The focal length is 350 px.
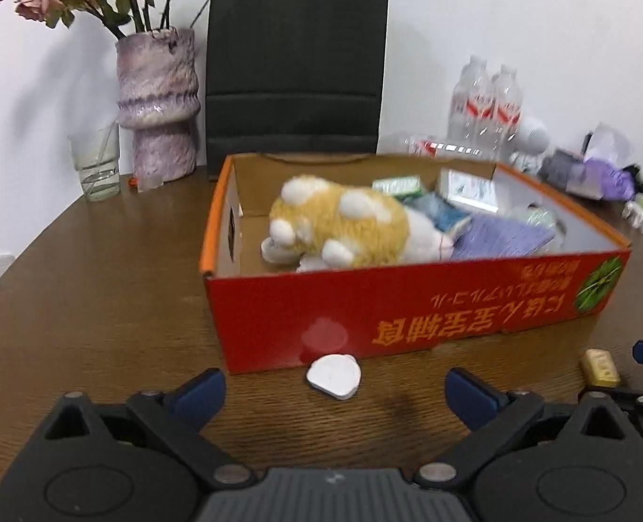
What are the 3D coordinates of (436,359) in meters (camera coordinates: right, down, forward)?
(0.075, 0.064, 0.214)

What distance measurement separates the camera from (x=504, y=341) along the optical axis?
0.228 metres

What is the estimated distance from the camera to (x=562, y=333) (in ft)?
0.768

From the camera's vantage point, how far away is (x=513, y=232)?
0.254 metres

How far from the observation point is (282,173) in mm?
373

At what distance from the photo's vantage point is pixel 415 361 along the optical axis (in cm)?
21.2

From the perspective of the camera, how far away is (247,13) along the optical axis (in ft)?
1.324

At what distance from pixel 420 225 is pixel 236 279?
0.491ft

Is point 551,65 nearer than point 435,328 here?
No

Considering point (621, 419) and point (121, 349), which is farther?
point (121, 349)

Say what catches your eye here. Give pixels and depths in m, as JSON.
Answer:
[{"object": "white case", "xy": [333, 376], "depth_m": 0.187}, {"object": "purple cloth", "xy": [504, 238], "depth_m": 0.259}, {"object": "vase", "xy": [158, 106], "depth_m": 0.442}, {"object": "black bag", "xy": [294, 59], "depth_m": 0.447}, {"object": "plush toy", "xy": [339, 226], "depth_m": 0.216}]

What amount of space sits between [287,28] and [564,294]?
473 millimetres

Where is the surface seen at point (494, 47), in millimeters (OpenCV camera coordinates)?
(337, -435, 548)

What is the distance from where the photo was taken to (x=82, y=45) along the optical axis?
45.5cm

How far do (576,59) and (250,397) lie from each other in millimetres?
905

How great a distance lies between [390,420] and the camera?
0.175m

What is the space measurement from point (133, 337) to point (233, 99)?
374 millimetres

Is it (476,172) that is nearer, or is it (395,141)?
(476,172)
